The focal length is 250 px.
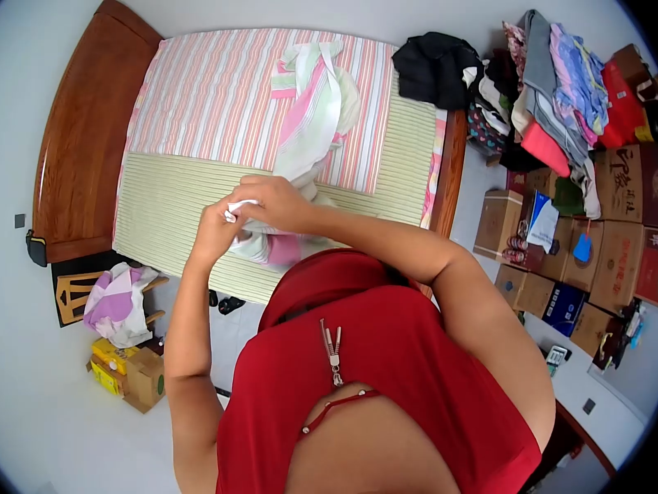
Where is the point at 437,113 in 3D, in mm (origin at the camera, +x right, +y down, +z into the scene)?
(650, -757, 1226)

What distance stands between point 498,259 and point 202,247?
165.6 cm

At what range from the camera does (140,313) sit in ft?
4.40

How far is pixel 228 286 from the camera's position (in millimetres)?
1446

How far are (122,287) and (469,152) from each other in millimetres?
2617

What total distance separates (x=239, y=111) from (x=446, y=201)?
4.122ft

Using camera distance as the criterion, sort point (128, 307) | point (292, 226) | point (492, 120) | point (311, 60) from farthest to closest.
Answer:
point (128, 307)
point (311, 60)
point (492, 120)
point (292, 226)

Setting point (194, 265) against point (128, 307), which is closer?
point (194, 265)

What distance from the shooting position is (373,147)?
1279 millimetres

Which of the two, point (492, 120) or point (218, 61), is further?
point (218, 61)

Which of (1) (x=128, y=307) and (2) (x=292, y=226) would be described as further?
(1) (x=128, y=307)

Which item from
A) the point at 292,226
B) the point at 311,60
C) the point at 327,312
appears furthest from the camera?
the point at 311,60

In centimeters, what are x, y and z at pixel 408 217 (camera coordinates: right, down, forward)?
(44.3, -16.1, 135.5)

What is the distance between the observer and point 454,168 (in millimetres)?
1164

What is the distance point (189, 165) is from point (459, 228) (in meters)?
1.96

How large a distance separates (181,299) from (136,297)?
1.48 m

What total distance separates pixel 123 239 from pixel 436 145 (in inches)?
84.13

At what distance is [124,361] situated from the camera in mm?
1231

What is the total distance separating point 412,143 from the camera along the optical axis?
50.75 inches

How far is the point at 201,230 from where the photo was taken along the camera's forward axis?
13.89 inches

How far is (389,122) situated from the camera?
1.26 metres

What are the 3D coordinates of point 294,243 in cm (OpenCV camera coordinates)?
(-9.0, -0.8, 66.8)

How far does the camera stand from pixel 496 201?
1.46 m
